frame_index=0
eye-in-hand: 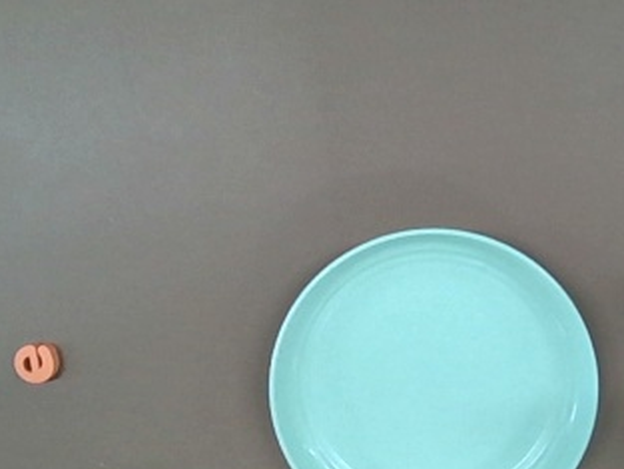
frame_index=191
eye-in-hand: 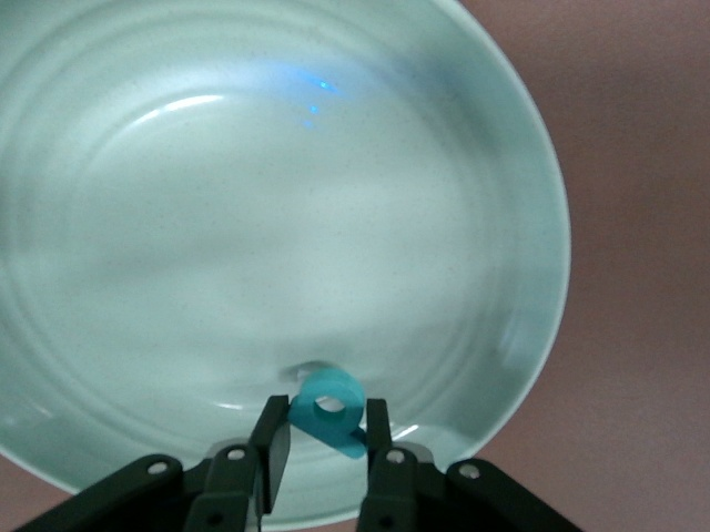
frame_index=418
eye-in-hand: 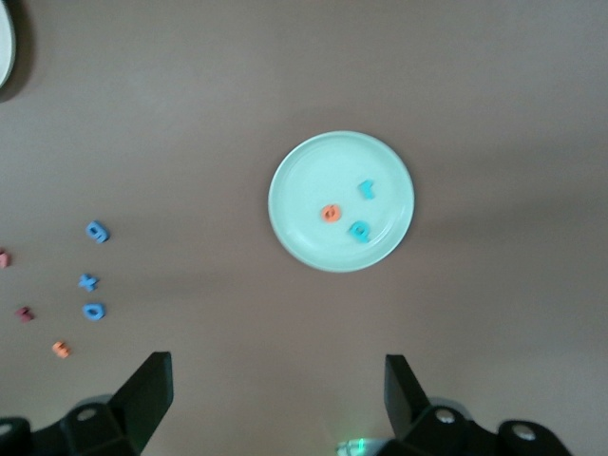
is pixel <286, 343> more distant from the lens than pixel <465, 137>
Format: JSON {"estimate": true}
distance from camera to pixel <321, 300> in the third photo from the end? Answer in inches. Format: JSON {"estimate_in": 18.5}
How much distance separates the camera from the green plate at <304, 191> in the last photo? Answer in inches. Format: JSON {"estimate_in": 20.8}
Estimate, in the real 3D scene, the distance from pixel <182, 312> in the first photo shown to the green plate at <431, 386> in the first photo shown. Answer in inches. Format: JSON {"estimate_in": 6.5}
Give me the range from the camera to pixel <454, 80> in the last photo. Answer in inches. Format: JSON {"estimate_in": 18.5}
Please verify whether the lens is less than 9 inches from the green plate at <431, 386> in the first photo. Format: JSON {"estimate": false}
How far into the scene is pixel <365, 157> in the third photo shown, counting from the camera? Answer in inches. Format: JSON {"estimate_in": 19.9}
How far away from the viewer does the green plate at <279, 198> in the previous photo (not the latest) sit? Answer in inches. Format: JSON {"estimate_in": 5.3}
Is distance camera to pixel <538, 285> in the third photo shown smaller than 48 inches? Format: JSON {"estimate": true}
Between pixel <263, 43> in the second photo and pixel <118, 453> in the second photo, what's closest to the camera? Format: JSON {"estimate": "pixel <263, 43> in the second photo"}
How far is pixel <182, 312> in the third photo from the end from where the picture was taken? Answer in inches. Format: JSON {"estimate_in": 19.7}
